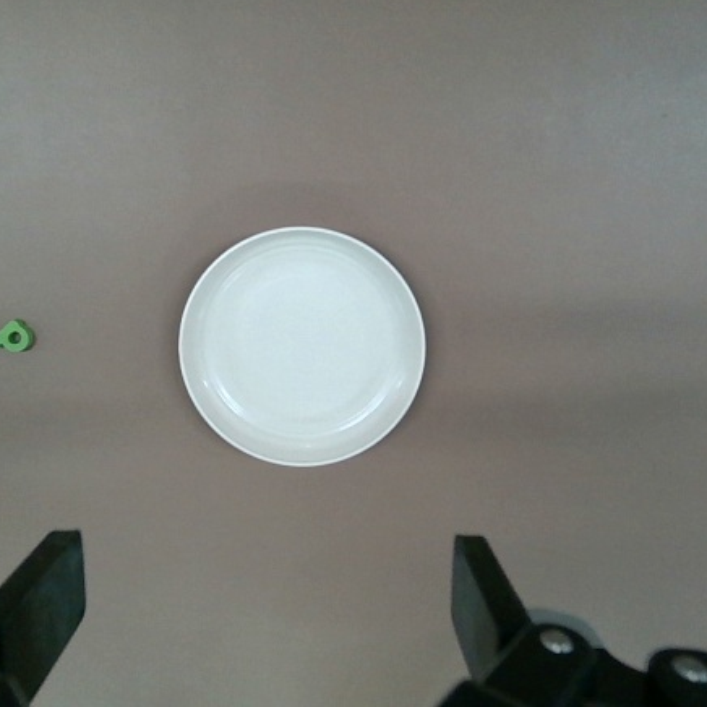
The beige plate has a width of 0.199 meters.
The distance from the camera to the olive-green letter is 0.529 meters.
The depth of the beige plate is 0.526 meters.
